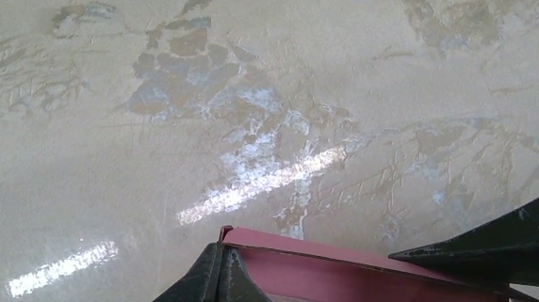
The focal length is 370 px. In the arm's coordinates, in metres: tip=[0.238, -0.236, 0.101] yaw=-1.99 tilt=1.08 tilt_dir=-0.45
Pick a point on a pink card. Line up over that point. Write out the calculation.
Pink card: at (360, 278)
Going straight down, the gripper lands at: (219, 265)
Error right in the image ≈ 0.060 m
Error up in the image ≈ -0.008 m
Image right, in the arm's axes = (cos(yaw), sin(yaw)) = (cos(-1.99), sin(-1.99)) = (-0.407, -0.913)
Image up, in the arm's axes = (-sin(yaw), cos(yaw)) = (0.913, -0.407)
Move = error right × image right + error up × image up = 0.060 × (-0.407, -0.913) + (-0.008) × (0.913, -0.407) = (-0.032, -0.052) m
Target = tip + move = (0.238, -0.236) + (-0.032, -0.052) = (0.206, -0.288) m
Length of the move = √((-0.032)² + (-0.052)²) = 0.061 m
Lined up to begin with (within 0.02 m)? 0.061 ≥ 0.02, so no
